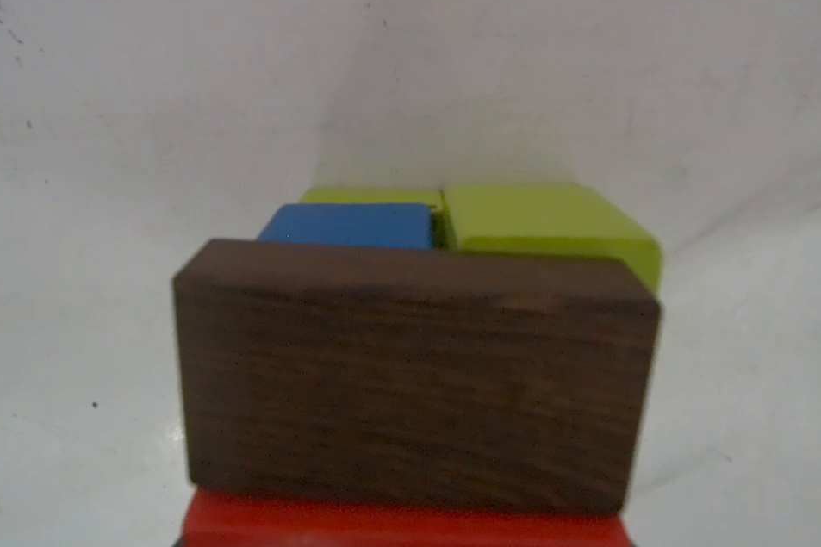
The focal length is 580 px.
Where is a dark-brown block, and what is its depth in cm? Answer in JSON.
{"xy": [391, 377], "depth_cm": 7.3}
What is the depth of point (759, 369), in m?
0.137
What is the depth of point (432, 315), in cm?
7.0
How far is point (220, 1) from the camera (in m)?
0.116
